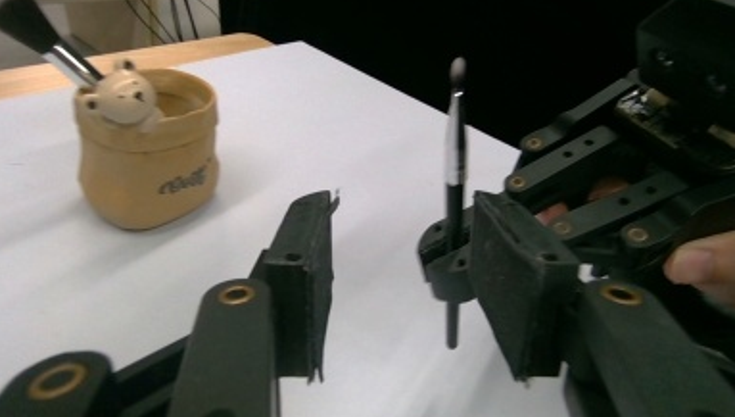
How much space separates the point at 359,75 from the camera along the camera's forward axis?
537 mm

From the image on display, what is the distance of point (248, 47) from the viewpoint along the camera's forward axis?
0.569 meters

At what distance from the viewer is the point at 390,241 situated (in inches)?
12.17

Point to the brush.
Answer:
(451, 173)

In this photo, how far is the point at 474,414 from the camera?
0.727 feet

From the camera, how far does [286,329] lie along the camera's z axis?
0.080m

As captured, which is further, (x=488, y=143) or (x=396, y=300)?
(x=488, y=143)

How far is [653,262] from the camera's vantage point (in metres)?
0.141

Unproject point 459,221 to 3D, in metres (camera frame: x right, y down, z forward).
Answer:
(0.032, 0.005, 0.147)

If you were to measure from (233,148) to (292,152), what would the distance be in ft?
0.167

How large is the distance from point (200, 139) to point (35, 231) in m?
0.113

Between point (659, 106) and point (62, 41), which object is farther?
point (62, 41)

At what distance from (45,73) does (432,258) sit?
469 millimetres

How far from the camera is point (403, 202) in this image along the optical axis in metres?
0.350

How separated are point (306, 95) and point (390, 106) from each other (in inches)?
3.88

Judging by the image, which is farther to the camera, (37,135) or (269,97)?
(269,97)

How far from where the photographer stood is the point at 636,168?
166 mm

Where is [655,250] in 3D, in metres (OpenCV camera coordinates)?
(0.094, 0.014, 0.138)
